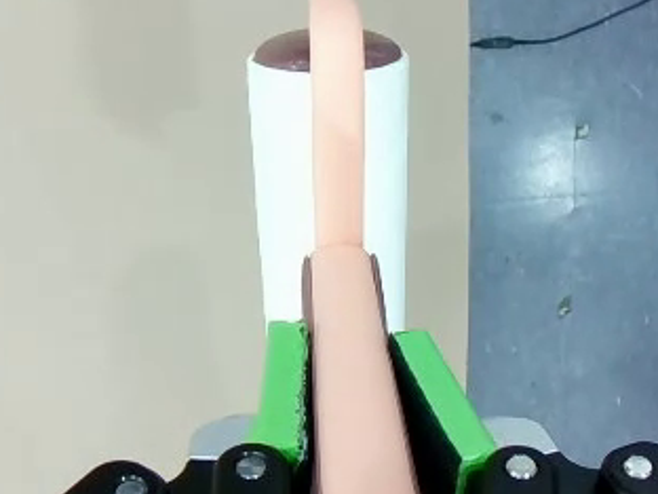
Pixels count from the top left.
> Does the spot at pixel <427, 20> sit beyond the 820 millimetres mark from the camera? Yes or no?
No
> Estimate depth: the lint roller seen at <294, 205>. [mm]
184
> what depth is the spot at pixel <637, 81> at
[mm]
1204
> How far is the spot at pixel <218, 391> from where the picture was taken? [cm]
43.1
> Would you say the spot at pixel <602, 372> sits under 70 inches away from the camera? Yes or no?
Yes
